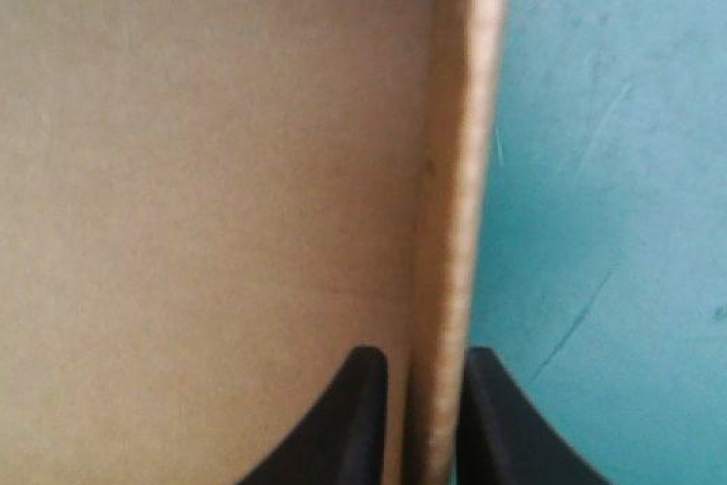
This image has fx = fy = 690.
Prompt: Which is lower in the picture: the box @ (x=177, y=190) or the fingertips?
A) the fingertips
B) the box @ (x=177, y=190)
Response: A

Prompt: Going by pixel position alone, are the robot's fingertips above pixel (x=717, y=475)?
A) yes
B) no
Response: A

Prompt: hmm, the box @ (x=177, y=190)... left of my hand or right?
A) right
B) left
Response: B

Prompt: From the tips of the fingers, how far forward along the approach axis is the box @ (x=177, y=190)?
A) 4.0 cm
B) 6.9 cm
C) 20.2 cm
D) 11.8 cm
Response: B

